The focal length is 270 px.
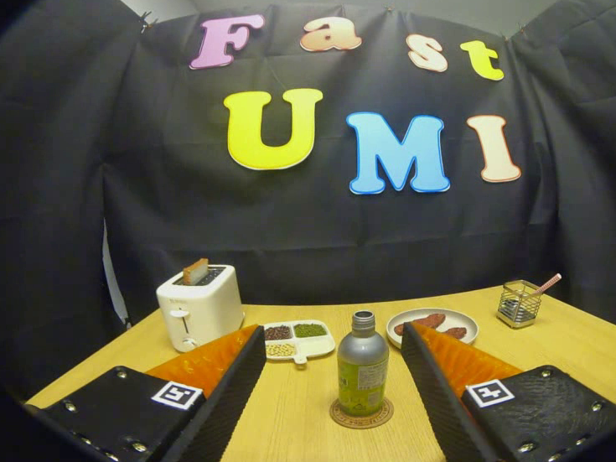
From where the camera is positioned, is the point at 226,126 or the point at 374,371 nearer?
the point at 374,371

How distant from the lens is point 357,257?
0.791 meters

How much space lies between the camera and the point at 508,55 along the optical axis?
73.6 centimetres

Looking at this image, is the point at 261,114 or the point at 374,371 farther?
the point at 261,114

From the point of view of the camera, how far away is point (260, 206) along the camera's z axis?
30.39 inches

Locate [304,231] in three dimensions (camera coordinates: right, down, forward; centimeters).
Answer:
(-1.0, 0.0, 78.1)

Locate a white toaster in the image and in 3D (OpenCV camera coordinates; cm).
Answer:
[200, 308], at (-19.3, 15.7, 44.7)

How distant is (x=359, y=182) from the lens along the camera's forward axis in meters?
0.774

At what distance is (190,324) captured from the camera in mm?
445

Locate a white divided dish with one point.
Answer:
(297,340)

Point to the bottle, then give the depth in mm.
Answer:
(363, 363), 254 mm

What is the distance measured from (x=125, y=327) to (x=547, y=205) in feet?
5.558

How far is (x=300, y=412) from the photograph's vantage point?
31.2 centimetres

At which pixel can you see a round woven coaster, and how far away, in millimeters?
[361,415], 281 millimeters

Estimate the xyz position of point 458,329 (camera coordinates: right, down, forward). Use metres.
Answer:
(0.298, 0.234, 0.465)

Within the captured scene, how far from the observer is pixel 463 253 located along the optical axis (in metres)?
0.799

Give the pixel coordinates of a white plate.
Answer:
(432, 325)

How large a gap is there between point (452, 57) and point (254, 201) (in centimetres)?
96.4

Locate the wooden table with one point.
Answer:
(294,445)

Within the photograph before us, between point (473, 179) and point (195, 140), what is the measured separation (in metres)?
0.903

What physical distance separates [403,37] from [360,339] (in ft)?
3.619

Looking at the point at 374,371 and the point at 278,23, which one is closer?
the point at 374,371

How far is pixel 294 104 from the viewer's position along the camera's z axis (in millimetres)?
750
